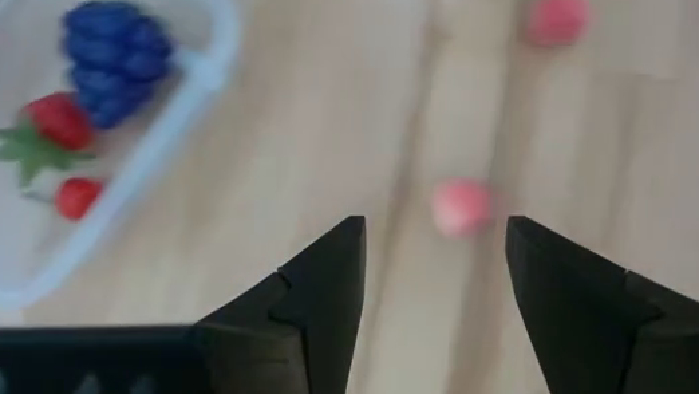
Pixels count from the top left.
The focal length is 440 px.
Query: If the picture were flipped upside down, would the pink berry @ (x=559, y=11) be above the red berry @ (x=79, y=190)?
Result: no
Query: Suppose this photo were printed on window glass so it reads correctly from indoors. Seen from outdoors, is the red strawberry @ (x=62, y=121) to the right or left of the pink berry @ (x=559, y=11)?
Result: right
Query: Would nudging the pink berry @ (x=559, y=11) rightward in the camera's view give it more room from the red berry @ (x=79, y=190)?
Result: yes
